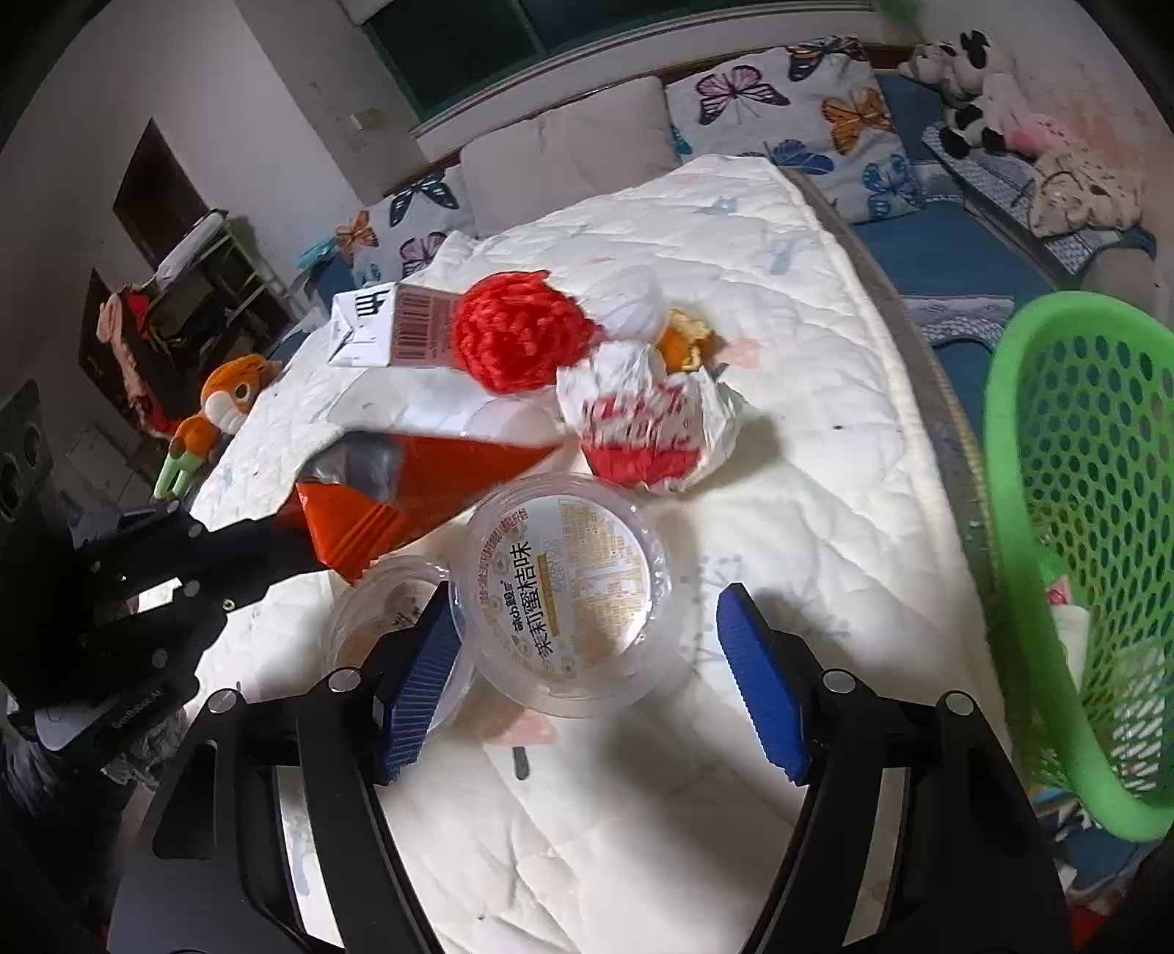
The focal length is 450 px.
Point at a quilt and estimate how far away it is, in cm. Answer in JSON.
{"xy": [771, 243], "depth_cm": 25.8}
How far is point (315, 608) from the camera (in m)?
0.214
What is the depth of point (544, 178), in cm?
94.0
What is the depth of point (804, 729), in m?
0.064
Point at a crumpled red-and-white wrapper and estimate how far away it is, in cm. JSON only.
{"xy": [646, 426], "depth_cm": 13.7}
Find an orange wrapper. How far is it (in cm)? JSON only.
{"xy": [434, 485], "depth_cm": 12.4}
